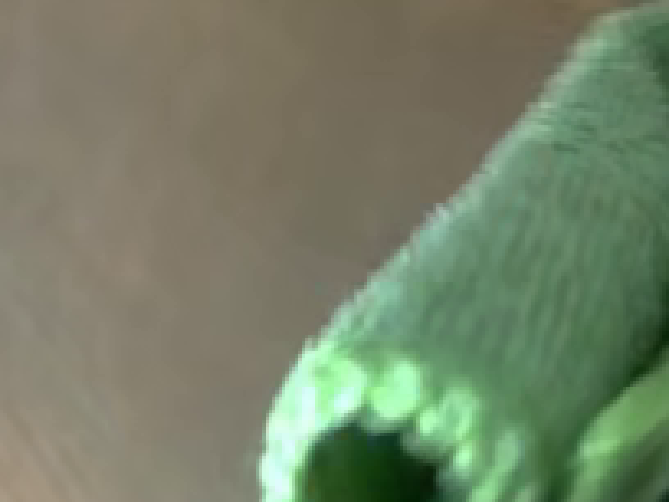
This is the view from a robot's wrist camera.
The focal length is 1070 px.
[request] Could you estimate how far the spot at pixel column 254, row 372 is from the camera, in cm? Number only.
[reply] 23.9
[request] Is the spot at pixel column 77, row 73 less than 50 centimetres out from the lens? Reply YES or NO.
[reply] YES.
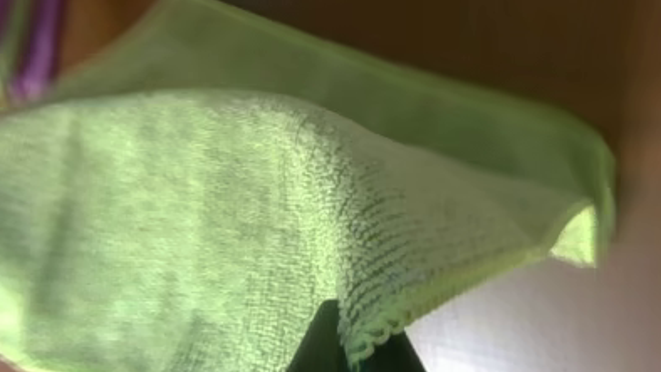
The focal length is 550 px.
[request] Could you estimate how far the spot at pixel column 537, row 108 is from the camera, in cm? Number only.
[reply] 25.2
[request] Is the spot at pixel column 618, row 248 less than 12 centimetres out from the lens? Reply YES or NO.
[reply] NO.
